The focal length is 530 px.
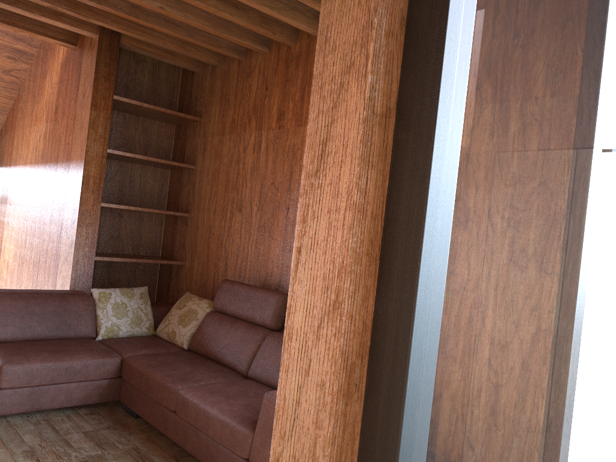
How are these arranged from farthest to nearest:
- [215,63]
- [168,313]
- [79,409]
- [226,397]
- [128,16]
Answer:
[215,63], [168,313], [128,16], [79,409], [226,397]

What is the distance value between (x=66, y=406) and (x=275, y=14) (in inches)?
94.8

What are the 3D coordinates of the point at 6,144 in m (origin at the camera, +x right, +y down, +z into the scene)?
(-3.05, -0.88, 5.26)

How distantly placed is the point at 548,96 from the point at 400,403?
1.21 feet

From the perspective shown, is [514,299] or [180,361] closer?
[514,299]

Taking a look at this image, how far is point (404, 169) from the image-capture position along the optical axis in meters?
0.63

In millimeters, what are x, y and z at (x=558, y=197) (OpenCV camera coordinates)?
(239, -36, 527)

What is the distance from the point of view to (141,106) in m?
3.89

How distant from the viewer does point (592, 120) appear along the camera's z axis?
51 centimetres

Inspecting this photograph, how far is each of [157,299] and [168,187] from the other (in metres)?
0.95

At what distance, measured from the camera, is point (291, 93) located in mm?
3387

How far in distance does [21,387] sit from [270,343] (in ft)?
4.15

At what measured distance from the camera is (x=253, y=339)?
9.62ft

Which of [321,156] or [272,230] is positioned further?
[272,230]

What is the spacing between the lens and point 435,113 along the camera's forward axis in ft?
2.00

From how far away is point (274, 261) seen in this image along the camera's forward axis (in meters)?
3.37

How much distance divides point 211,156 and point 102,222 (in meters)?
1.01

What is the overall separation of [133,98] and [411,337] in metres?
4.13

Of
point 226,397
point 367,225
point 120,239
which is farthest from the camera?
point 120,239

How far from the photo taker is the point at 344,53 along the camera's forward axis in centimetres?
65

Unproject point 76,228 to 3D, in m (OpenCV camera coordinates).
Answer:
(-1.63, -0.04, 3.62)

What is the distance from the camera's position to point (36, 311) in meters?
3.14

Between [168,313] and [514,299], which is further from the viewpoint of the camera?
[168,313]
